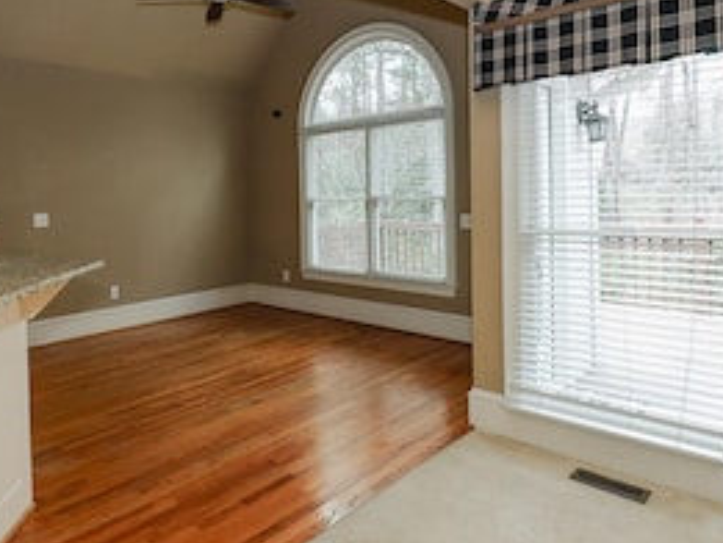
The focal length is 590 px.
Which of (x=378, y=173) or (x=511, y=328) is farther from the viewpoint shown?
(x=378, y=173)

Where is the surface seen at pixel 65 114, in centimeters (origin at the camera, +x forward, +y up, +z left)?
(521, 149, 282)

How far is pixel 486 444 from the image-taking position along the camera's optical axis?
318 centimetres

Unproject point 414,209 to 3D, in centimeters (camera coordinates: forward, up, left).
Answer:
(565, 63, -46)

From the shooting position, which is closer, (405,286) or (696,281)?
(696,281)

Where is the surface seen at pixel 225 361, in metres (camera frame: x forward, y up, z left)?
(4.67, -0.69, 1.11)

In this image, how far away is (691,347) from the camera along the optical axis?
2699 millimetres

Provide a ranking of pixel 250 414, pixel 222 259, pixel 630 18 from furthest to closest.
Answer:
pixel 222 259, pixel 250 414, pixel 630 18

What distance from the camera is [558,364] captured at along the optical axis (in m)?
3.05

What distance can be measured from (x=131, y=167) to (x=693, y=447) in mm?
5181

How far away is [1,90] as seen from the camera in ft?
15.6

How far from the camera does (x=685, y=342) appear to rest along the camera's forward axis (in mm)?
2712

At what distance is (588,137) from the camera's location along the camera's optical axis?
2.81m

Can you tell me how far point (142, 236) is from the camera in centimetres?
590

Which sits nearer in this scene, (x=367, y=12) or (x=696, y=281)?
(x=696, y=281)

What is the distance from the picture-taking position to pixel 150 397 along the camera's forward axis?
3869mm

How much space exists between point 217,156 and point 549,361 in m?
4.68

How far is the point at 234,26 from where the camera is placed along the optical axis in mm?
5684

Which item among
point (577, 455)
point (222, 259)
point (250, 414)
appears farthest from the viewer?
point (222, 259)

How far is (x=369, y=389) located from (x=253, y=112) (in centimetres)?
401

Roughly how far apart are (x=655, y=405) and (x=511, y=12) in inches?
75.9

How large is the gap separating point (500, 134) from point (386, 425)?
1728mm

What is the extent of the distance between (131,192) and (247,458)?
3738 mm
